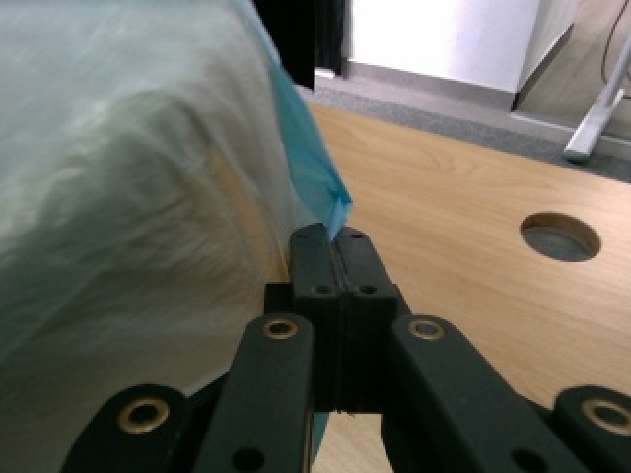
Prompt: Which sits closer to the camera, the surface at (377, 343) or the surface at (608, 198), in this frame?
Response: the surface at (377, 343)

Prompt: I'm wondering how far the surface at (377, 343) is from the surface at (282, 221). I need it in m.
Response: approximately 0.044 m

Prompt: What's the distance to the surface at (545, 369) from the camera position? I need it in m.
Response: approximately 0.235 m

